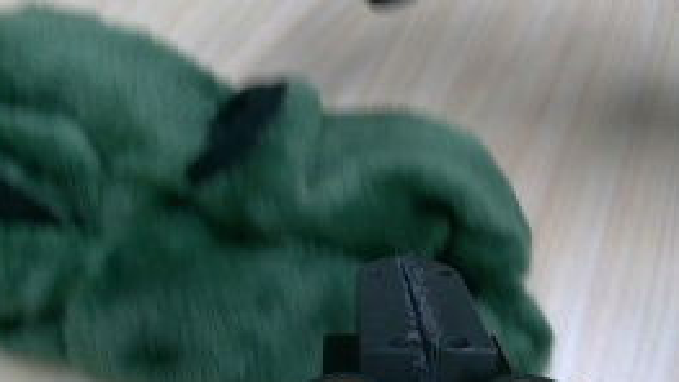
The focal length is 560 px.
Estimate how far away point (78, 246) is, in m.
0.151
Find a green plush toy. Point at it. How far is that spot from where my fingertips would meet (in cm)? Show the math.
Where the fingertips would meet: pixel (401, 305), depth ≈ 11.4 cm
Green plush toy: pixel (130, 215), depth ≈ 15.1 cm
Ahead = object depth - fingertip depth = 15.1 - 11.4 = 3.7 cm
Right of the fingertips ≈ -7.0 cm
Down from the fingertips ≈ -2.2 cm
Distance = √(ahead² + right² + down²) = √(3.7² + (-7.0)² + (-2.2)²) = 8.2 cm
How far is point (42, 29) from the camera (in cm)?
15.1
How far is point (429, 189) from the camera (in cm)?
14.2
